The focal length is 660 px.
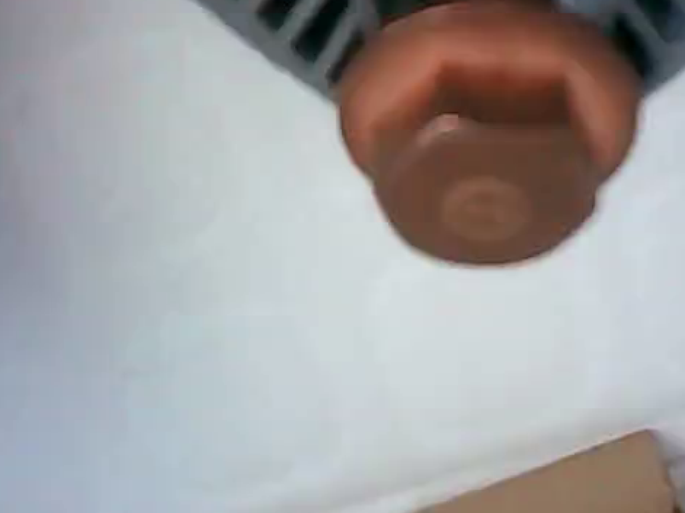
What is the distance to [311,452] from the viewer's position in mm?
316

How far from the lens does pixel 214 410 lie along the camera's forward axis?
1.040 feet

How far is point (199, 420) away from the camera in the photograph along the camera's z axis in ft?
1.034

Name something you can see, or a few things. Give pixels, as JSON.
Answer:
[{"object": "copper bolt", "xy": [485, 138]}]

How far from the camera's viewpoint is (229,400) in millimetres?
319
